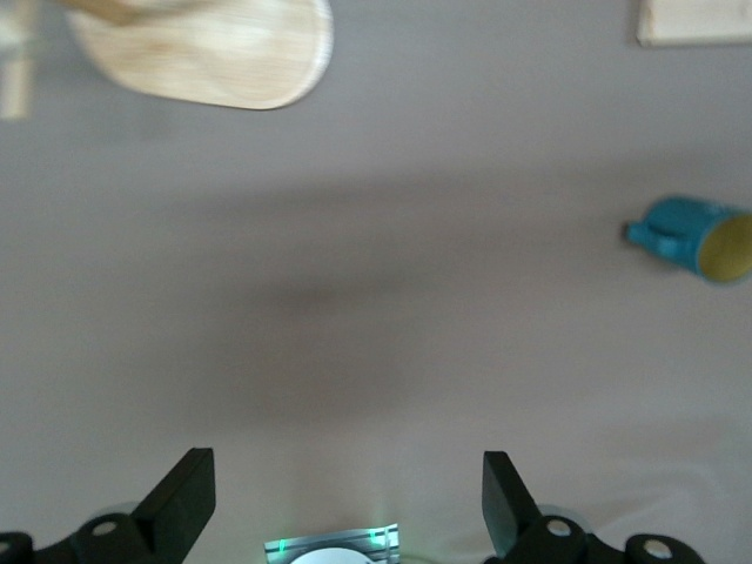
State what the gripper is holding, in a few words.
Nothing, the gripper is empty.
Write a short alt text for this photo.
A blue mug with a yellow inside lies on its side on a gray surface, with pale wooden items nearby and black gripper fingers at the bottom.
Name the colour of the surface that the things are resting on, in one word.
Gray
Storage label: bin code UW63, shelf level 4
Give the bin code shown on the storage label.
The bin code is UW63.
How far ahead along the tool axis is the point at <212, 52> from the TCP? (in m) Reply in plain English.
Estimated 0.275 metres.
